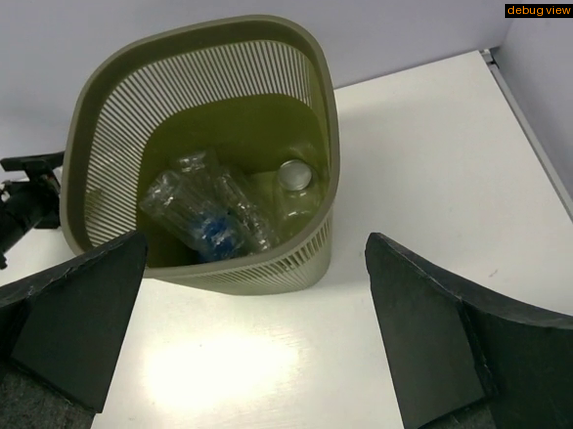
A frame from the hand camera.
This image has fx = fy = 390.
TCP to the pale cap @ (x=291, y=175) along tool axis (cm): 31.8
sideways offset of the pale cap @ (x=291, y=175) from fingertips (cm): right 3.9
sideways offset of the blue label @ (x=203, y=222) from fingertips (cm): left 8.0
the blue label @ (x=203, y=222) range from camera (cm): 50.0
